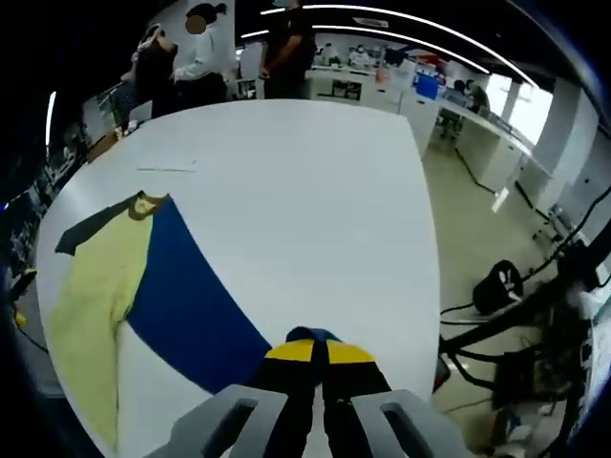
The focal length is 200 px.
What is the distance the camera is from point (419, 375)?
151 millimetres

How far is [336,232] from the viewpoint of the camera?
255 mm

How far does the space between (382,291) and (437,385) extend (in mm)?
848

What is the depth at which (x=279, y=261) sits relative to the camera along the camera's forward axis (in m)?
0.227

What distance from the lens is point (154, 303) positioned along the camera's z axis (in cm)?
18.0

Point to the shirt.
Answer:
[91,286]

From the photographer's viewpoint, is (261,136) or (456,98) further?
(456,98)

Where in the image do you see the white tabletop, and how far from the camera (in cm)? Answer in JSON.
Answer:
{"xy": [305, 191], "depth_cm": 30.1}

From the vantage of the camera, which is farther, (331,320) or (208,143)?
(208,143)

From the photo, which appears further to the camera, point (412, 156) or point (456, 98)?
point (456, 98)

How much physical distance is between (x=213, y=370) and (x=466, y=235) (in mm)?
1814

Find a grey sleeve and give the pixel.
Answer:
[81,229]

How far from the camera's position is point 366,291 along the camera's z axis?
20.8cm

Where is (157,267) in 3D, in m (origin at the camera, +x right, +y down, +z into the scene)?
(-0.213, 0.031, 0.210)

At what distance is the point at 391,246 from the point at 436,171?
2251 millimetres

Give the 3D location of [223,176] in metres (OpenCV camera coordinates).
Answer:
(-0.169, -0.127, 0.330)

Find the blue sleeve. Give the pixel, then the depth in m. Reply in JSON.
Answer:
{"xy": [186, 305], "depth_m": 0.186}

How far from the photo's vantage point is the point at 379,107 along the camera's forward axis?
1623mm

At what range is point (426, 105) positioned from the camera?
143.1 cm

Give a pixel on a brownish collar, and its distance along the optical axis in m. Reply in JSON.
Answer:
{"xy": [148, 203], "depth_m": 0.281}

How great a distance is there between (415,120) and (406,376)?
2222 millimetres

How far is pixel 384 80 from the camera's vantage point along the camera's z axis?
4.730 feet
